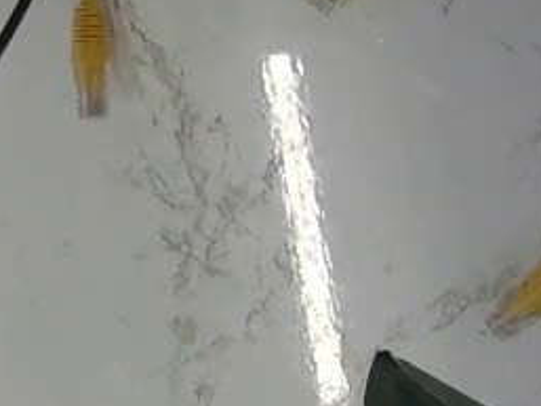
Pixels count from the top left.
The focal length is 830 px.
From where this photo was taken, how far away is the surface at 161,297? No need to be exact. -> about 36 cm
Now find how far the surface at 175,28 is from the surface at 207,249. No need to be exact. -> about 9 cm
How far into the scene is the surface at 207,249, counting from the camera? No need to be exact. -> about 34 cm
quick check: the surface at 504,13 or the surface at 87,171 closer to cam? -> the surface at 504,13
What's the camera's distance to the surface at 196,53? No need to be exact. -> about 32 cm
